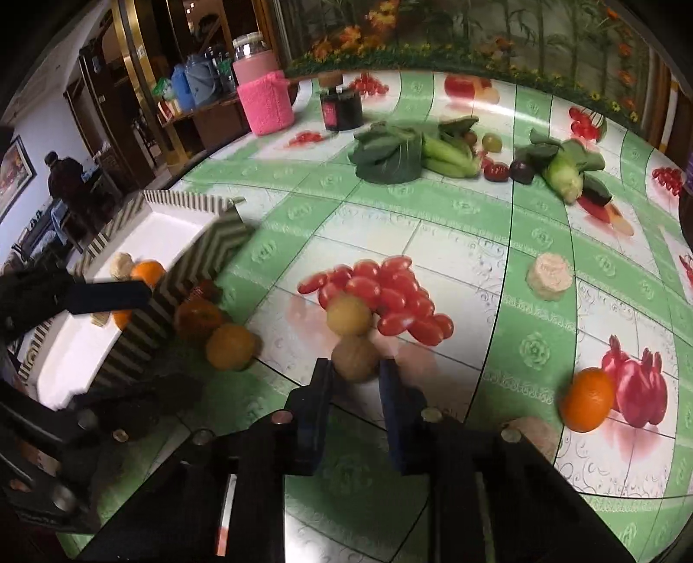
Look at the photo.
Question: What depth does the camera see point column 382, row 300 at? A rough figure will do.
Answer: 15 centimeters.

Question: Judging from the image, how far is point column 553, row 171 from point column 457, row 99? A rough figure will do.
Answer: 23 centimeters.

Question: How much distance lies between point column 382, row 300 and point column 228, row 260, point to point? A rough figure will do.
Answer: 13 centimeters.

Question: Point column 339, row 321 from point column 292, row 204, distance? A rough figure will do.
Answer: 14 centimeters.

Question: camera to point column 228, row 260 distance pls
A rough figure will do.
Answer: 19 centimeters.

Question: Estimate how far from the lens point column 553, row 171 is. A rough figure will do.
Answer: 19 centimeters.

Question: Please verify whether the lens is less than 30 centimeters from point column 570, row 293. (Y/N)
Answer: Y.

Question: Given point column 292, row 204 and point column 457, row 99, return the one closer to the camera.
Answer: Point column 292, row 204.

